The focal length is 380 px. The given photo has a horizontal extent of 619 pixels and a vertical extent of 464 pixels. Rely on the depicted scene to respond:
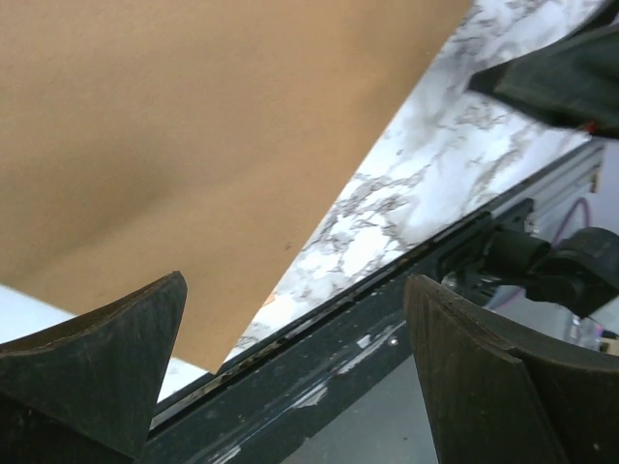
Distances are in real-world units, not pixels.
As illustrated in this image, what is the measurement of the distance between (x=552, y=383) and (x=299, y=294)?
26.9 cm

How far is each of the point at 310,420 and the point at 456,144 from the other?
317mm

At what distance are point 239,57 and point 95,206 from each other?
12.2cm

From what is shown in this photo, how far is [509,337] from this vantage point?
8.3 centimetres

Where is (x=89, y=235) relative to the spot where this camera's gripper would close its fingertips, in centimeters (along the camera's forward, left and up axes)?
(6.3, 11.9, 1.9)

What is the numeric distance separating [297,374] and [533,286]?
275 millimetres

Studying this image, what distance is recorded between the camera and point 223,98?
0.764ft

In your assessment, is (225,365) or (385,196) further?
(385,196)

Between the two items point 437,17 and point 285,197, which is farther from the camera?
point 437,17

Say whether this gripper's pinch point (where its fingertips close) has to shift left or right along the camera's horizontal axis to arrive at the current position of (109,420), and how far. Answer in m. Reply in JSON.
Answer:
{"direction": "left", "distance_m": 0.043}

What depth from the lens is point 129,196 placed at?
0.716ft

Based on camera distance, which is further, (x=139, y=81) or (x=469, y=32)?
(x=469, y=32)

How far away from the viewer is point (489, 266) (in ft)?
1.52

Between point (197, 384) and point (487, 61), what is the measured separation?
0.40 metres

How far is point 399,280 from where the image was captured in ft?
1.33

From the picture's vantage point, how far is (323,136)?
0.29 m

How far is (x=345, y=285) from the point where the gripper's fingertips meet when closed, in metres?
0.21

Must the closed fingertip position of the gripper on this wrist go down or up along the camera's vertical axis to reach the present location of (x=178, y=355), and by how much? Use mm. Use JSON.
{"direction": "down", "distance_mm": 66}

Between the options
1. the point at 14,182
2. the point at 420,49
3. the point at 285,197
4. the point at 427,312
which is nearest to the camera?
the point at 427,312

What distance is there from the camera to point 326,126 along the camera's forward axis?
11.17 inches

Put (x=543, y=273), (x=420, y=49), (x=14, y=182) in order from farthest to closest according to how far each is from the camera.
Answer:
(x=543, y=273)
(x=420, y=49)
(x=14, y=182)

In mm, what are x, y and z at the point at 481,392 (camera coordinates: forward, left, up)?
(84, -38, -35)

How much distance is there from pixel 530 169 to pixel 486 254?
0.451 feet

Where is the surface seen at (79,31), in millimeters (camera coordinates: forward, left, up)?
(182, 113, 100)

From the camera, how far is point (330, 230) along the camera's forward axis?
32.0 centimetres

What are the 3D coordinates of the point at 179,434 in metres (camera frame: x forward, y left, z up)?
(0.295, 0.104, -0.156)

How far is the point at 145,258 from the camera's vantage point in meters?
0.23
